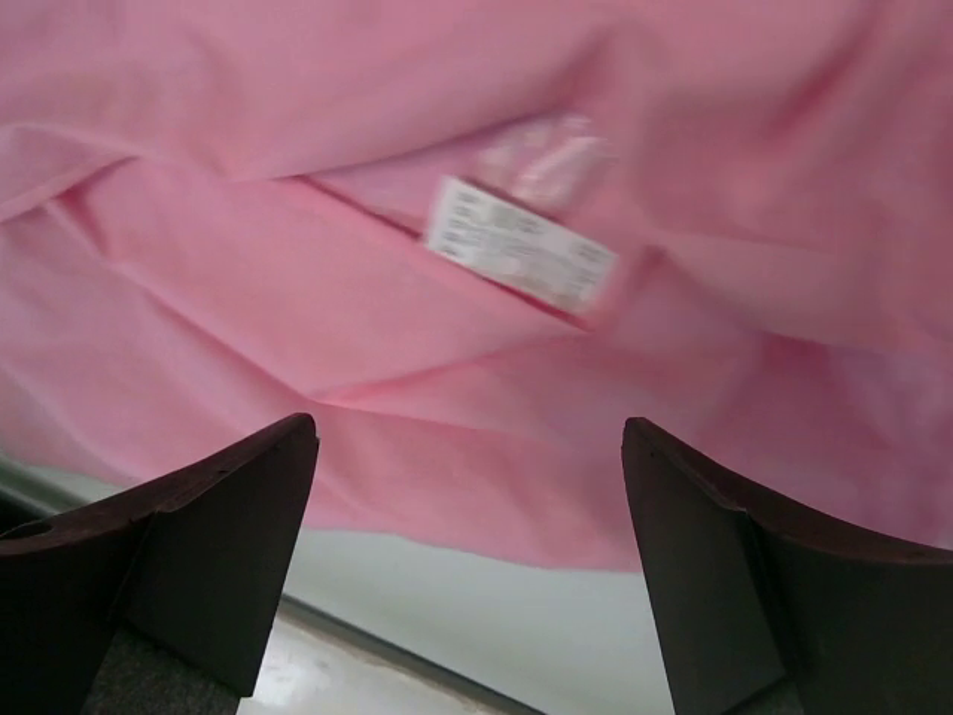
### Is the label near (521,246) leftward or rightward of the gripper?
Hmm, right.

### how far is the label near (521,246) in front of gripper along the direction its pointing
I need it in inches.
Estimated 3.8 in.

